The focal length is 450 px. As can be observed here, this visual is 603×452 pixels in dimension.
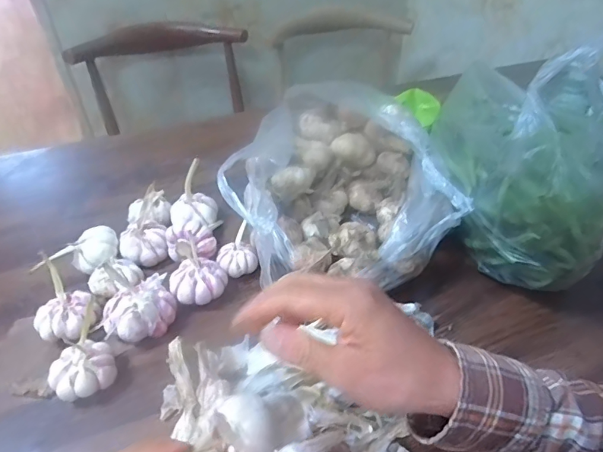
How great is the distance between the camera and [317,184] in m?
0.564

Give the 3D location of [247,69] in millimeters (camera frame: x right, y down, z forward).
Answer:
(-167, -495, 1425)

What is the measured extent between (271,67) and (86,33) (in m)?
0.510

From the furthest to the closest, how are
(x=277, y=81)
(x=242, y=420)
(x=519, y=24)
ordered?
(x=277, y=81), (x=519, y=24), (x=242, y=420)

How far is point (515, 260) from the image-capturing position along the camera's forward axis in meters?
0.427

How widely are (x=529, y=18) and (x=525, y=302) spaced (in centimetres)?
94.2

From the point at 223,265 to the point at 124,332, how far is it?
0.118m

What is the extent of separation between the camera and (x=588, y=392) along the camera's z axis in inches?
10.63

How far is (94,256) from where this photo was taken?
50.3 cm

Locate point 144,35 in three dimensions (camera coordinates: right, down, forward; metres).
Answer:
(-0.387, -0.473, 1.137)

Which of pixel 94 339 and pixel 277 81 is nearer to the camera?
pixel 94 339

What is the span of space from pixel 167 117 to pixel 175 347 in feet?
3.663

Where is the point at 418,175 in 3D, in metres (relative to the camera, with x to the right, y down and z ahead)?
(0.128, -0.055, 0.478)

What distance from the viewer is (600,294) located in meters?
0.479

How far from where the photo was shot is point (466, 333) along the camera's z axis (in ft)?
1.493

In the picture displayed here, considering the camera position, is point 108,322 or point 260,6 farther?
point 260,6

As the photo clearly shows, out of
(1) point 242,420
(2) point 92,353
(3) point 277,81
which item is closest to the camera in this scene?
(1) point 242,420

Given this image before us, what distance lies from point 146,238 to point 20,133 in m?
2.413

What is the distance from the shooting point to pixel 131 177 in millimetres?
659

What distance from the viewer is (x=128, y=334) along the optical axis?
43.1 centimetres

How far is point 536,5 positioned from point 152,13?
0.986 m

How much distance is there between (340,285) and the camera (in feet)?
0.873

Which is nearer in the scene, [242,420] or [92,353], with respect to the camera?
[242,420]
